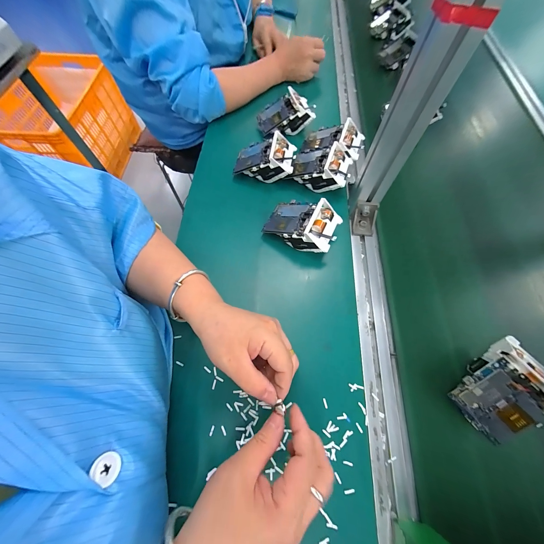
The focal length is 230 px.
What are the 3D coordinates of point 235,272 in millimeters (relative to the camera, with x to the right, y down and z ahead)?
(-67, 0, 418)

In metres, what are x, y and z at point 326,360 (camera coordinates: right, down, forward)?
(0.078, 0.127, 0.331)

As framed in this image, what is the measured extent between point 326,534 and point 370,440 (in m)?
0.104

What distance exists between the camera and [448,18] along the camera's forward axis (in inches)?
7.47

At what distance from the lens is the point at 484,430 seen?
0.276 meters

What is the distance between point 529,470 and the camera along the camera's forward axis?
0.258m

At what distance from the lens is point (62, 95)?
146.5 centimetres

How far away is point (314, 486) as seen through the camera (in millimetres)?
180

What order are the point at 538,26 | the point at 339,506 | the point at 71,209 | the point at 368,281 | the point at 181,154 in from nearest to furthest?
the point at 71,209
the point at 339,506
the point at 368,281
the point at 181,154
the point at 538,26

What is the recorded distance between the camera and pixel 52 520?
0.139 meters

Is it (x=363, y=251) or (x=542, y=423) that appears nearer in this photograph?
(x=542, y=423)

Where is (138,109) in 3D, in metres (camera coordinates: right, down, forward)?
(-0.393, -0.480, 0.684)

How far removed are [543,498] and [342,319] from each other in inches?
10.77

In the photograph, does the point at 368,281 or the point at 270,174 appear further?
the point at 270,174

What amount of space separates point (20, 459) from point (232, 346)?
13.2cm

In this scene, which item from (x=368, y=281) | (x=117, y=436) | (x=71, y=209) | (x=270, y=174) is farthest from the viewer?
(x=270, y=174)

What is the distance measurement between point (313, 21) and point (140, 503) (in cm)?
120.3

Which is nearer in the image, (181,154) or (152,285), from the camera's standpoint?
(152,285)

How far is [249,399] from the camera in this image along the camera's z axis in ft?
0.991

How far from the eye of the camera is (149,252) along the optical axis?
10.76 inches

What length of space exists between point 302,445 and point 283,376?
0.053 metres

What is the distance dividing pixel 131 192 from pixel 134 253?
0.076 metres

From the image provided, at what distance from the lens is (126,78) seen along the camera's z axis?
58.7cm
